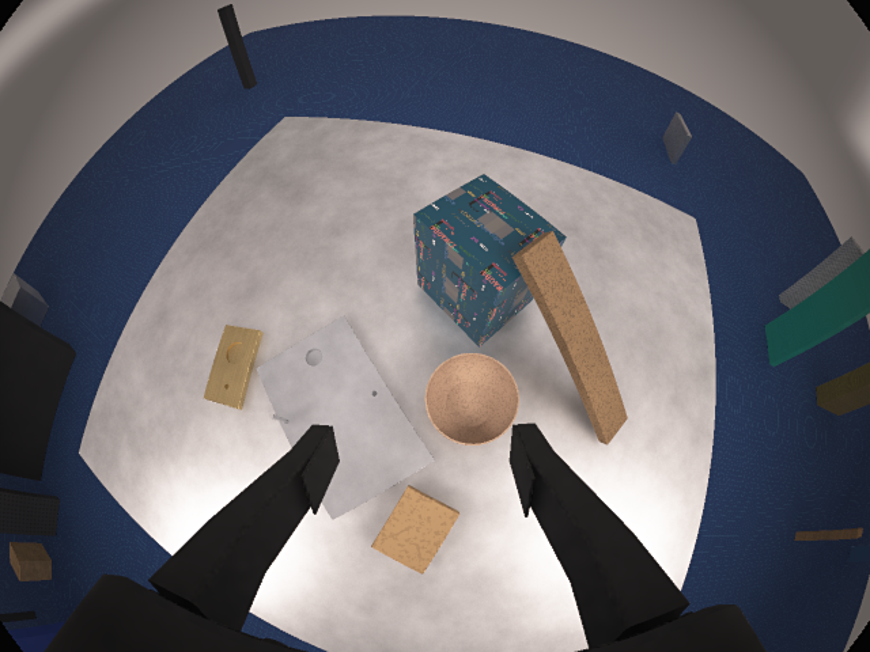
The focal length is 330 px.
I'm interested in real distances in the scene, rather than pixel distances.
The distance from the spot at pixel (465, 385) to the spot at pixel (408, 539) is 16.4cm.
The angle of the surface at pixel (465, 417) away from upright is 90°.
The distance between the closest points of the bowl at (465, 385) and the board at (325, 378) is 2.1cm.
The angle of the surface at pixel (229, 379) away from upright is 88°.
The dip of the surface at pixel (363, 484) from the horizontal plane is 0°.
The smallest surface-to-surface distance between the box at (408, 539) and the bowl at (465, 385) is 5.7cm.
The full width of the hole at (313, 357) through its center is 2.0cm.
